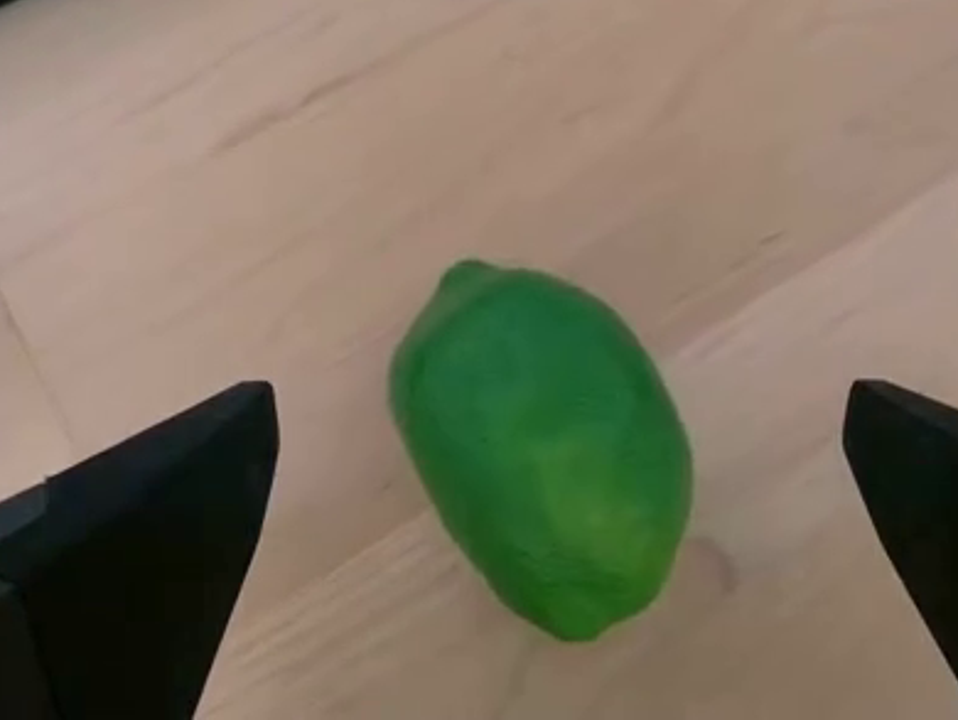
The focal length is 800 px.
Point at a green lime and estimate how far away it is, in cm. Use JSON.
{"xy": [541, 446], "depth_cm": 12.0}
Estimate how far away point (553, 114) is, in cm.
18.1
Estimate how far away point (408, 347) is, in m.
0.138
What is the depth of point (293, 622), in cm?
15.3
